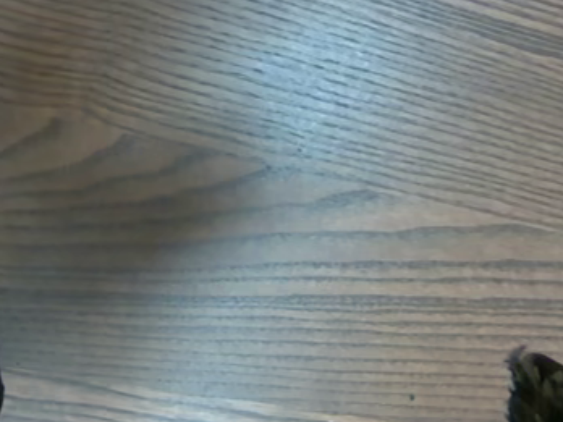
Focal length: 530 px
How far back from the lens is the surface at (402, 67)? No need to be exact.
around 239 millimetres
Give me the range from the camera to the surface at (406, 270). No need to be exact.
around 265 millimetres
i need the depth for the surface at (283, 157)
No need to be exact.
around 240 millimetres
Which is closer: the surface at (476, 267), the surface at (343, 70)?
the surface at (343, 70)
